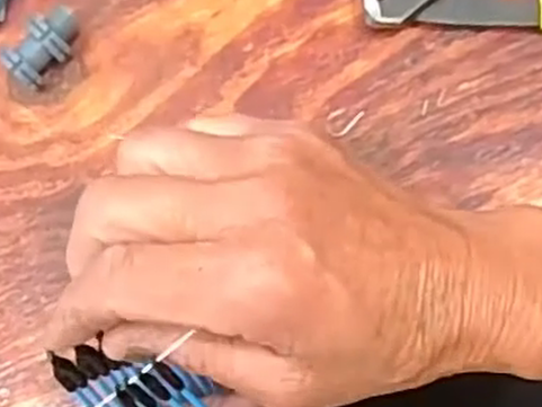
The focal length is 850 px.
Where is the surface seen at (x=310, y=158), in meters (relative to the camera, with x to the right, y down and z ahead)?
(0.011, -0.013, 0.260)

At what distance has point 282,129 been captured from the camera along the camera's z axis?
269 mm

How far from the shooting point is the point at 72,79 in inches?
15.44

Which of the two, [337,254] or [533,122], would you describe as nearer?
[337,254]

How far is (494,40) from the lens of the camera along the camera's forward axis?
37.1cm

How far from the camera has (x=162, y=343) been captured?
0.262 metres

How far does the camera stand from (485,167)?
1.180 ft

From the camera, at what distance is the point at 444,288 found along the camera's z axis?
0.254 m

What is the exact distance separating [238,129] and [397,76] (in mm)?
124

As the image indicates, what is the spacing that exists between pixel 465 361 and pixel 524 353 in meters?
0.017

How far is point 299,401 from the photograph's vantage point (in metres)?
0.258

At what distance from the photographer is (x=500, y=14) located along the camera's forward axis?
1.217ft

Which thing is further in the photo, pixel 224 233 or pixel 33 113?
pixel 33 113

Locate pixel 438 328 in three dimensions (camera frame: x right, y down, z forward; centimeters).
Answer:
(5.0, 3.7, 25.4)

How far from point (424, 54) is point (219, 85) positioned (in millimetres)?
88

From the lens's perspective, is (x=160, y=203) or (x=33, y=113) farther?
(x=33, y=113)

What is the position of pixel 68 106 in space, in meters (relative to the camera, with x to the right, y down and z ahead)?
(-0.093, -0.043, 0.389)

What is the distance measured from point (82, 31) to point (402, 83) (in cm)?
14.7

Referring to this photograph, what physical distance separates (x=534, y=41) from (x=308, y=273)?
7.39 inches

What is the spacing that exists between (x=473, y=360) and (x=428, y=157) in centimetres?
12.3

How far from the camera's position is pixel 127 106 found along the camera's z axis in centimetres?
38.5
